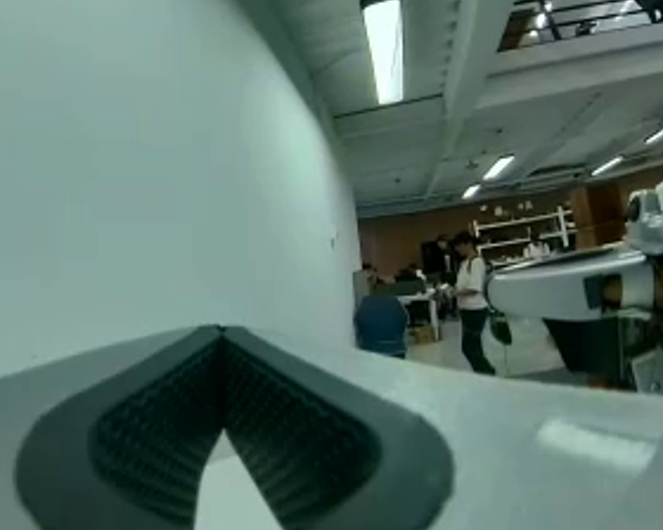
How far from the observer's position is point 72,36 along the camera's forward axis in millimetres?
367

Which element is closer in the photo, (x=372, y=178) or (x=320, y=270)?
(x=320, y=270)

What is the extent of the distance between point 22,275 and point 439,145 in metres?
4.29

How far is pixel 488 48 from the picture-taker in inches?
81.62

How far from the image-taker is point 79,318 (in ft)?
1.42

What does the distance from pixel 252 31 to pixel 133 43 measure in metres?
0.90

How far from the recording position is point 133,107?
0.54 m

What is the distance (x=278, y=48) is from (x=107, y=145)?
1.47 metres

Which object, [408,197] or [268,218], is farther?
[408,197]

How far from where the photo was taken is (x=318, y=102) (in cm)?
255.1

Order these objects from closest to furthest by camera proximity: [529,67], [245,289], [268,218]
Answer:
[245,289]
[268,218]
[529,67]

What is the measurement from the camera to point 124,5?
18.82 inches

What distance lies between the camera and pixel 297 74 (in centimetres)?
197.9

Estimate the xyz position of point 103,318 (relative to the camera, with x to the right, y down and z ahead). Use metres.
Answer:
(-0.331, 0.100, 0.481)

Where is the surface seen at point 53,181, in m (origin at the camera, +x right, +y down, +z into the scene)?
(-0.364, -0.092, 0.372)

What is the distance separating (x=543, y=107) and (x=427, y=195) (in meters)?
1.83

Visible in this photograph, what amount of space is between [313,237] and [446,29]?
1.67m

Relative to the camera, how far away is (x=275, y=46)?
5.206ft

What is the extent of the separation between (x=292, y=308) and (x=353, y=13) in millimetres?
1674

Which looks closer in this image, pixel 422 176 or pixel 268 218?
pixel 268 218

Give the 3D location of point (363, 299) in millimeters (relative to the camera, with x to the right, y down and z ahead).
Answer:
(270, 290, 3222)

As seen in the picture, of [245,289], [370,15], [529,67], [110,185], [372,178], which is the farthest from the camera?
[372,178]

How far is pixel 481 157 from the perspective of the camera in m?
4.36
